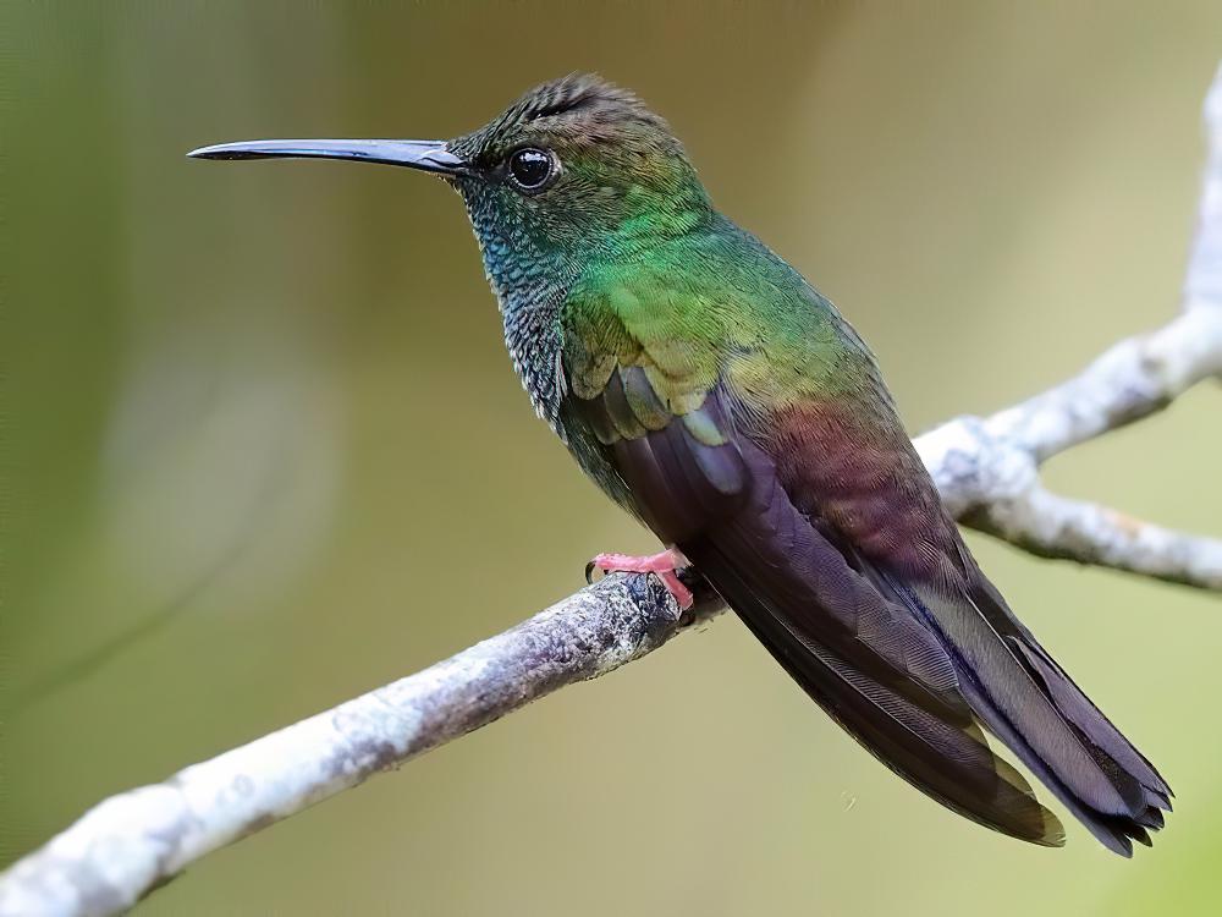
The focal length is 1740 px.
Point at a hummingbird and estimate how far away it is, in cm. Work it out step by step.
Location: (761, 456)
Edges: (475, 133), (1121, 852)
Size in pixels = √((1121 − 475)² + (852 − 133)²) = 967 px
Actual size ≈ 9.5 cm
Depth = focal length × actual size ÷ size in pixels = 1740 × 9.5 ÷ 967 = 17.1 cm
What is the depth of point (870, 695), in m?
0.159
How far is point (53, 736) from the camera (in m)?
0.230
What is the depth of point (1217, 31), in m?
0.240
